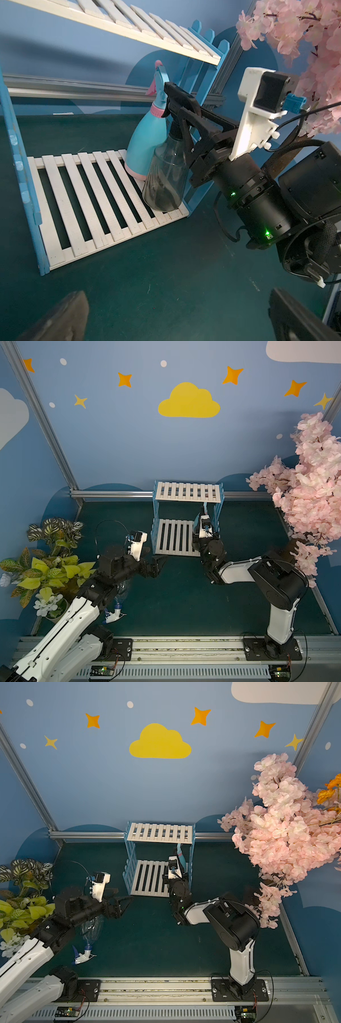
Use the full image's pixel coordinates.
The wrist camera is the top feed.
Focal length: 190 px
lateral correction for the dark smoky bottle seen at [166, 174] - left
gripper tip distance to the light-blue bottle seen at [145, 142] - 309 millimetres
